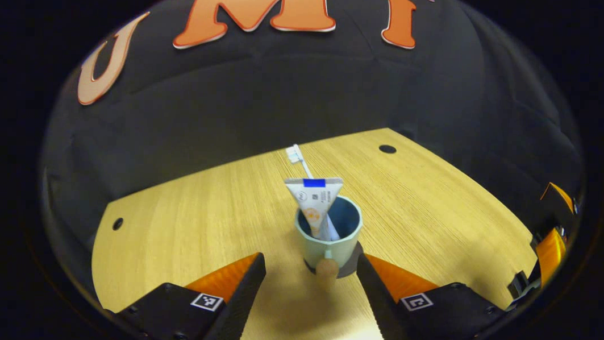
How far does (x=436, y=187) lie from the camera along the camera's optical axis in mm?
320

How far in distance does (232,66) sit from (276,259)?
0.459 m

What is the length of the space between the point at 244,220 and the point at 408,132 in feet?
2.413

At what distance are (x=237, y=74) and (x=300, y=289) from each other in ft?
1.615

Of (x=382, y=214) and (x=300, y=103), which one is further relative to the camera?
(x=300, y=103)

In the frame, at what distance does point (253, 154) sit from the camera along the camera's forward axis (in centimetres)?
52.1

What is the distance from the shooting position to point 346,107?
0.517 m

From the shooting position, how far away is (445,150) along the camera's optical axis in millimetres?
589

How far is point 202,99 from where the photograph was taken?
1.204 feet

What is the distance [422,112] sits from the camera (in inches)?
24.57

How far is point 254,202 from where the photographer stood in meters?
0.348

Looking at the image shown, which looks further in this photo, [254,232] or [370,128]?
[370,128]

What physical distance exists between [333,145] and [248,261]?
44.5 cm

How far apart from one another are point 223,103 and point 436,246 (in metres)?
0.554

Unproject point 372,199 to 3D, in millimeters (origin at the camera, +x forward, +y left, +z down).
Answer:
(314, -130, 62)

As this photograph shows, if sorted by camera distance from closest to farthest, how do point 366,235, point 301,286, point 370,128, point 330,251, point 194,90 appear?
point 330,251
point 301,286
point 366,235
point 194,90
point 370,128

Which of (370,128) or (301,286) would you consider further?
(370,128)

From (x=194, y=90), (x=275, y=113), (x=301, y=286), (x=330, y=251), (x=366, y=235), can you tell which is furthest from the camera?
(x=275, y=113)

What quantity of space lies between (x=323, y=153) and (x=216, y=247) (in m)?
0.360

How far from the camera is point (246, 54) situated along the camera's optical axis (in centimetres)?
33.3

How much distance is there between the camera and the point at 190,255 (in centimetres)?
23.5

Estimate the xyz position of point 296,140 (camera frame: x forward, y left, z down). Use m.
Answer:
(0.541, 0.017, -0.100)

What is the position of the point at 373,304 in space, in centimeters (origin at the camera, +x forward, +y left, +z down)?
(8.3, -4.8, 10.2)
